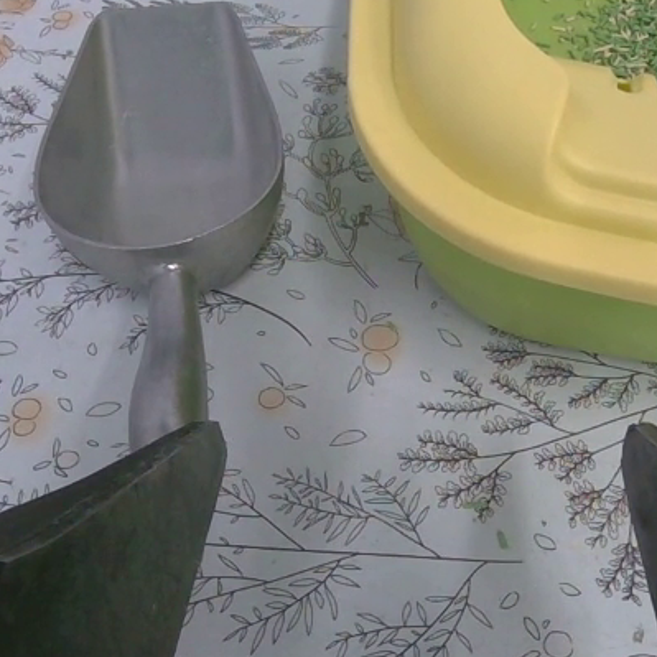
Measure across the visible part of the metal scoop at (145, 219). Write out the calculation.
True size ≈ 7.5 cm
Opposite edges: (68, 249), (282, 168)
Apparent size = √((282 − 68)² + (249 − 168)²) = 229 px
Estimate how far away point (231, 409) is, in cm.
23.1
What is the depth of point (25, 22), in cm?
32.0
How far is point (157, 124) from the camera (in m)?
0.265
